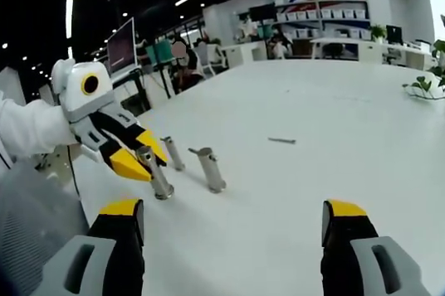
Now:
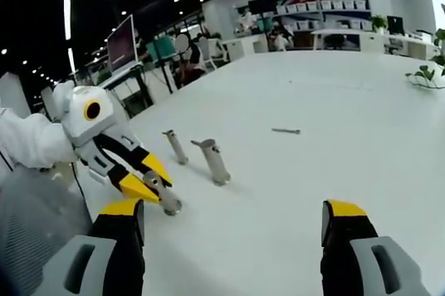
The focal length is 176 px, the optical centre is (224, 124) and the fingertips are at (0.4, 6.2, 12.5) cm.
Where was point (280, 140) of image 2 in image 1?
[276, 149]
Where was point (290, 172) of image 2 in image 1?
[286, 181]
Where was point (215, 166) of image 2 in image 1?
[211, 174]
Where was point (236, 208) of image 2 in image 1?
[231, 215]
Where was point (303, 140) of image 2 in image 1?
[299, 149]
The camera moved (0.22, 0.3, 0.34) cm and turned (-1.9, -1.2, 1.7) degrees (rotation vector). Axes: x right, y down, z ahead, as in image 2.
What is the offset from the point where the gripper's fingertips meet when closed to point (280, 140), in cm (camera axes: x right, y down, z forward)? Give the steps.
Same point in image 1: (276, 149)
Lens distortion: small
With the camera's turn undone = (276, 149) rotated by (1.9, 1.2, -1.7) degrees = (280, 142)
Shift in y = 142 - 140 = 2 px, too small to triangulate
Depth by eye ≈ 27.9 cm
Right of the camera ≈ 9.2 cm
Down from the camera ≈ 2.7 cm
From the fingertips = (right, down, depth) - fingertips = (9.2, 2.7, 27.9) - (0.4, 6.2, 12.5) = (8.8, -3.5, 15.4) cm
Between the fingers? no
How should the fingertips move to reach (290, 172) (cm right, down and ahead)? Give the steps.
Same point in image 1: (286, 181)
Lens distortion: small
With the camera's turn undone = (286, 181) rotated by (1.9, 1.2, -1.7) degrees = (291, 173)
Shift in x = 291 - 290 = 1 px, too small to triangulate
Depth by eye ≈ 21.4 cm
Right of the camera ≈ 8.7 cm
Down from the camera ≈ 6.4 cm
From the fingertips = (right, down, depth) - fingertips = (8.7, 6.4, 21.4) - (0.4, 6.2, 12.5) = (8.3, 0.2, 8.9) cm
Between the fingers? no
